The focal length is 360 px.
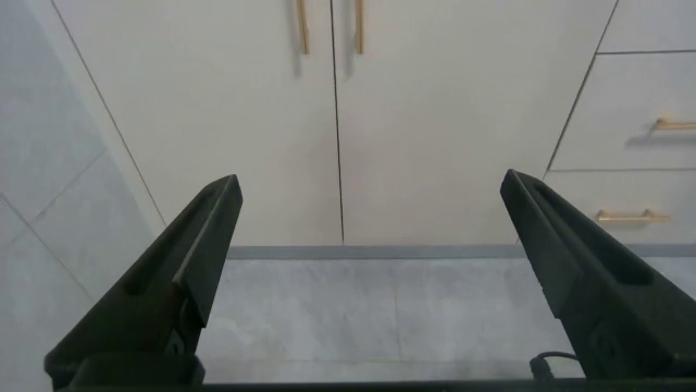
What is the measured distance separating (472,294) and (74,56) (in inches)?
34.81

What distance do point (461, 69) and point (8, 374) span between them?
2.539 ft

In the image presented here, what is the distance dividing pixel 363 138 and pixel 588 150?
423 mm

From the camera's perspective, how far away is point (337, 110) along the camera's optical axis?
58.2 centimetres

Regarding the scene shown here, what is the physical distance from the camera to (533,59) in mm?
519

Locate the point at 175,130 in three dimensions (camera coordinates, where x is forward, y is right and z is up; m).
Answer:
(0.608, -0.296, 0.132)

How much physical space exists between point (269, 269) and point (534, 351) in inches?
24.46

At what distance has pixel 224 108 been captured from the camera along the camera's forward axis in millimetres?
581

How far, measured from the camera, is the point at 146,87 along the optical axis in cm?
55.9

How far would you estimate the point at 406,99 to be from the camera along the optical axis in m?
0.567

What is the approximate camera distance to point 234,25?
0.497 metres

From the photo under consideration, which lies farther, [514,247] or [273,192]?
[514,247]

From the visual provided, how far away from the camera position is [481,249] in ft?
2.840

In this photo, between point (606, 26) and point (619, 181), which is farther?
point (619, 181)

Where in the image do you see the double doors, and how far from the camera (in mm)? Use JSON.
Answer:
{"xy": [338, 109], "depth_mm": 581}

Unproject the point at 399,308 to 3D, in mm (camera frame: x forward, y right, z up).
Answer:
(788, 124, -234)

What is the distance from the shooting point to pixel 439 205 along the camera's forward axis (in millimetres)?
713

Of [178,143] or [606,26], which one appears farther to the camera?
[178,143]
